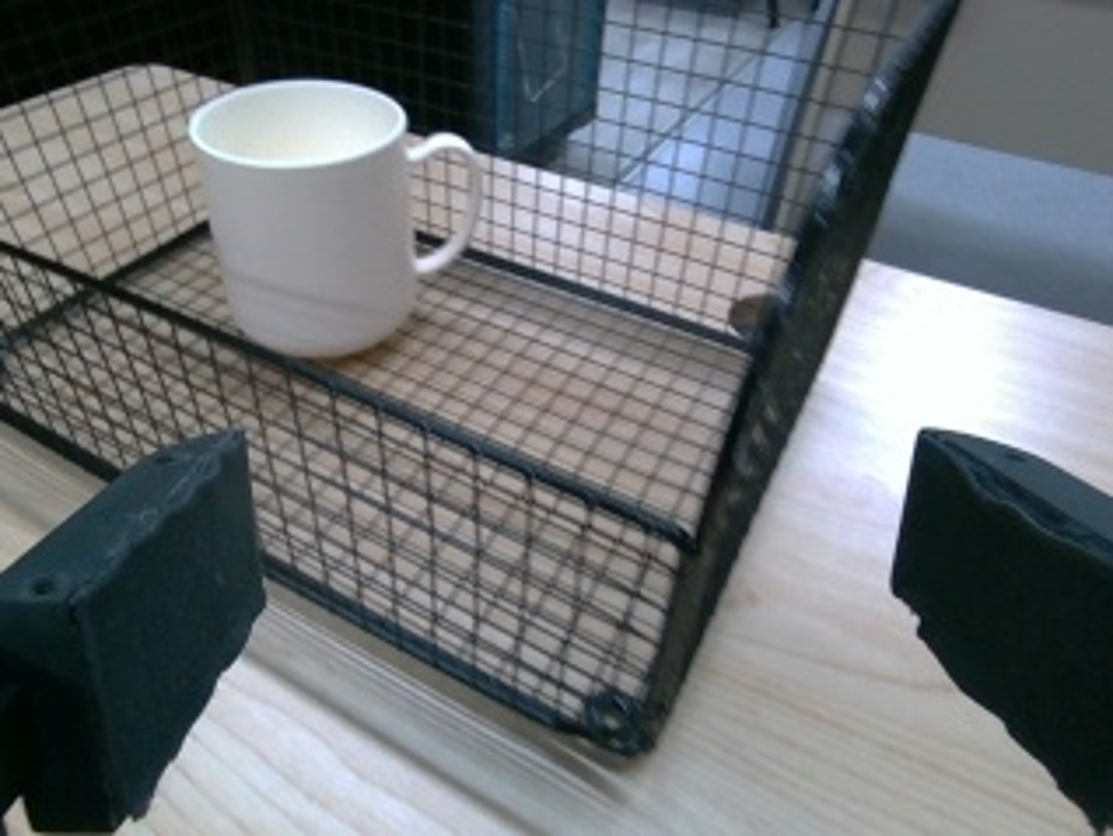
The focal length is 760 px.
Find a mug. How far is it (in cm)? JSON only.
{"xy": [285, 124], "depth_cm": 32.6}
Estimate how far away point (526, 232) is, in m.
0.422
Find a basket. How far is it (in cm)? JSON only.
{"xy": [645, 288], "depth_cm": 38.7}
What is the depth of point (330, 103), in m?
0.324
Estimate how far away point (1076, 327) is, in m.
0.367
